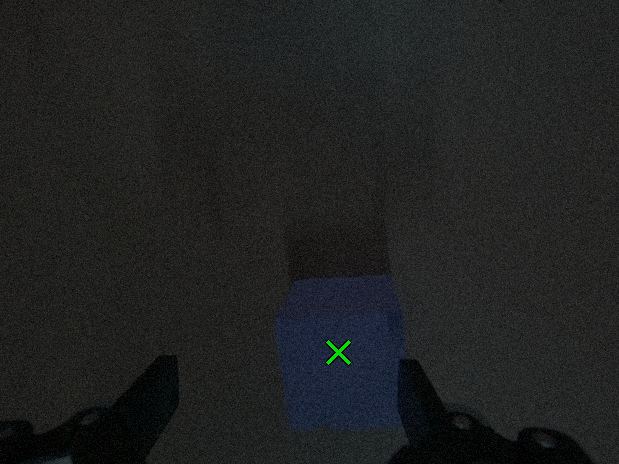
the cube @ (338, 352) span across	0.06 m
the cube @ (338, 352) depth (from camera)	0.17 m
